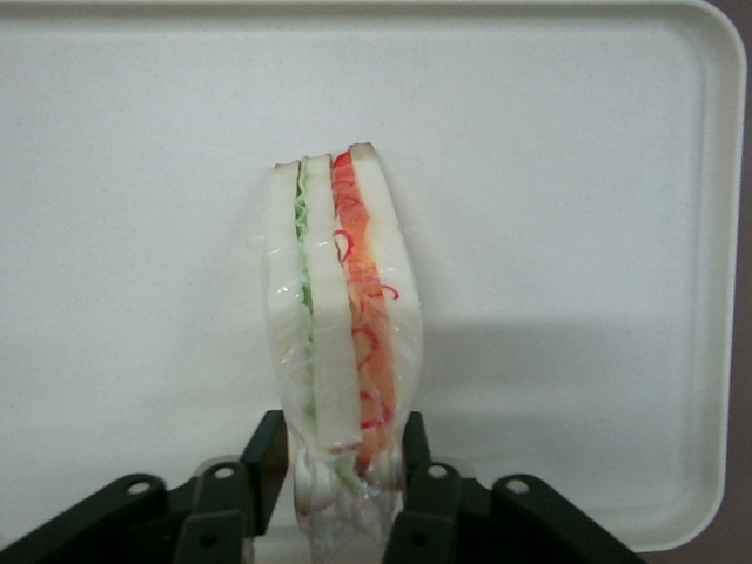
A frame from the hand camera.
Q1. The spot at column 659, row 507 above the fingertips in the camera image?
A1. No.

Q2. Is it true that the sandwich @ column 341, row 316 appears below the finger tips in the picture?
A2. No.

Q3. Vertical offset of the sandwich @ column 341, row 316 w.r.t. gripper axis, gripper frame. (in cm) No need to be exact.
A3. 5 cm up.

